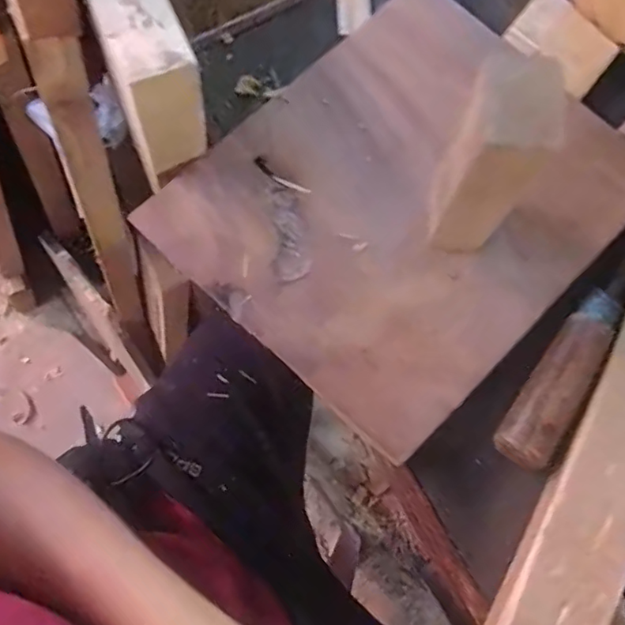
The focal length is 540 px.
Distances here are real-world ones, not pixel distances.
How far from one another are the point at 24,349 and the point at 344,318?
2.980ft

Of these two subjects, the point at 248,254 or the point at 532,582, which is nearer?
the point at 532,582

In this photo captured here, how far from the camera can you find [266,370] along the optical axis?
532 mm

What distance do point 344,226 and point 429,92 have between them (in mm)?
106

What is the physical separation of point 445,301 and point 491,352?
4.2cm

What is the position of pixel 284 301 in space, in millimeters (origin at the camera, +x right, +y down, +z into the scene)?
(-17, -7, 344)

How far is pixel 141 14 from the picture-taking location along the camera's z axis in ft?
0.959

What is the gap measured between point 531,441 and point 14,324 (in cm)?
107.9

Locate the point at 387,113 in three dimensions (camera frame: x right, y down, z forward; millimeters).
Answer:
(50, -132, 364)

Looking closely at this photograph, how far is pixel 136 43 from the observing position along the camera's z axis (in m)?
0.288

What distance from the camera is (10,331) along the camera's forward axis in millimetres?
1101

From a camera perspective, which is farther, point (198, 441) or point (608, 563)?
point (198, 441)

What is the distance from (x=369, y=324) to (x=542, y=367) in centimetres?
10.8

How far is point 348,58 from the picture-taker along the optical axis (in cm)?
37.2

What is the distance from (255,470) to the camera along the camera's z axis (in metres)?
0.501

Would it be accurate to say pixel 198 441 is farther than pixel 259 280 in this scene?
Yes

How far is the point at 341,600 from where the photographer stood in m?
0.448

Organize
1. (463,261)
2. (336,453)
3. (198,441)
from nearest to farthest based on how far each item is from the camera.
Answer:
(463,261) → (198,441) → (336,453)

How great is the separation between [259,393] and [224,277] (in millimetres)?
207

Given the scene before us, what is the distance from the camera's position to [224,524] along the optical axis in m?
0.482

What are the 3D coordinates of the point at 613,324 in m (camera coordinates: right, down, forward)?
(0.184, 0.007, 0.329)

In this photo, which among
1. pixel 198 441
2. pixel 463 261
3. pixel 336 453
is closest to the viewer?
pixel 463 261

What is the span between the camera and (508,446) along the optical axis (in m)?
0.312
